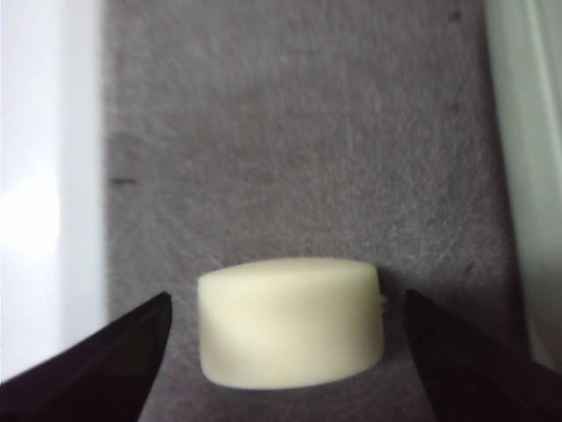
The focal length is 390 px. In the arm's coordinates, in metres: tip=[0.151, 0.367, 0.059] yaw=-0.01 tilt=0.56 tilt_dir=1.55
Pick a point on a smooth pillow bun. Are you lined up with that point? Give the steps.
Smooth pillow bun: at (289, 321)
Where the gripper would land: (291, 304)
Error right in the picture ~ 0.000 m
Error up in the picture ~ -0.004 m
Picture right, in the arm's axes = (cos(yaw), sin(yaw)) = (cos(-0.01), sin(-0.01)) = (1.000, -0.010)
Picture up, in the arm's axes = (-sin(yaw), cos(yaw)) = (0.010, 1.000)
Move = error right * picture right + error up * picture up = 0.000 * (1.000, -0.010) + (-0.004) * (0.010, 1.000) = (0.000, -0.004) m
New position = tip + move = (0.151, 0.367) + (0.000, -0.004) = (0.151, 0.363) m
Distance to move = sqrt(0.000**2 + (-0.004)**2) = 0.004 m
Lined up (within 0.02 m)? 0.004 < 0.02, so yes
